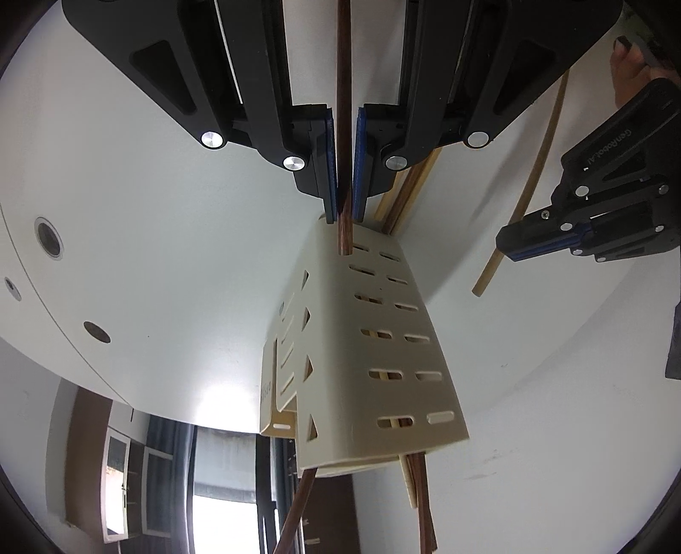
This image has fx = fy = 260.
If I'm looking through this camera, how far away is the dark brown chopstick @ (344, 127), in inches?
4.1 inches
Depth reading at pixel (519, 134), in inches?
6.1 inches
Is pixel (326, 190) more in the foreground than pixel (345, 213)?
yes
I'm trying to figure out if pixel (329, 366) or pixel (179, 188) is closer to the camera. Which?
pixel (329, 366)
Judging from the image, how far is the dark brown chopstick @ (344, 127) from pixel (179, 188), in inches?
5.5 inches
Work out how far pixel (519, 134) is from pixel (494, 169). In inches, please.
1.6 inches
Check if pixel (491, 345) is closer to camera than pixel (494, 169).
no
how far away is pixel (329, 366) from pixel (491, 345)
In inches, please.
15.7 inches
